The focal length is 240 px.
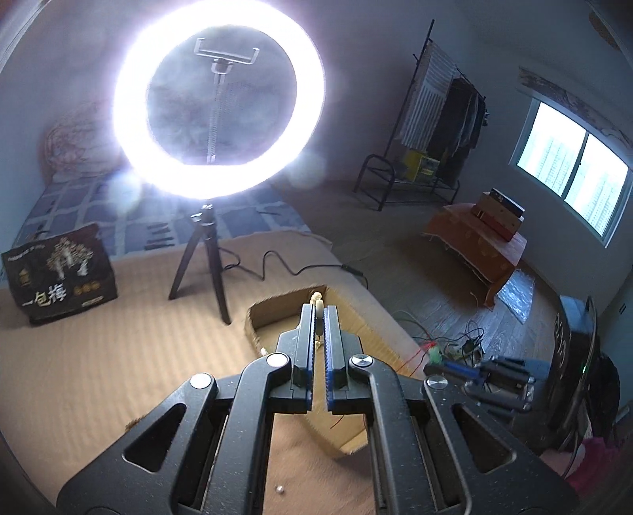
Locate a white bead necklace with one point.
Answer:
(315, 298)

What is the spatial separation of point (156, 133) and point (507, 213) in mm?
1998

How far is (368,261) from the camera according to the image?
1.26m

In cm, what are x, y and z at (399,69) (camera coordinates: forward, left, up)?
(164.9, -73.2, 161.3)

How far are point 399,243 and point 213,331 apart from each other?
1.37 metres

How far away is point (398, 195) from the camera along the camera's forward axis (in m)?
2.36

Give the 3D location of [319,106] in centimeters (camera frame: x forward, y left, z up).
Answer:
(27.8, -0.3, 18.7)

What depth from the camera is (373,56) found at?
146.1 centimetres

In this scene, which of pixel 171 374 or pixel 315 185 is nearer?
pixel 171 374

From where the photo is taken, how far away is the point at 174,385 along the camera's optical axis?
0.27m

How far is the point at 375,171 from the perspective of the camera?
1873 millimetres

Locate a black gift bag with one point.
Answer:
(59, 273)

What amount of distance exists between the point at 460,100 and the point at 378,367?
7.854 feet

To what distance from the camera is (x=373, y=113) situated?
1.87 meters

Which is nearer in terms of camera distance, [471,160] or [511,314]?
[511,314]

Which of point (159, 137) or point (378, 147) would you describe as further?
point (378, 147)

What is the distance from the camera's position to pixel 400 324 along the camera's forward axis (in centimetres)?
95.0

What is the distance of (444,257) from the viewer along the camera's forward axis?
157.2cm

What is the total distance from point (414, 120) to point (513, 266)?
130.2 cm
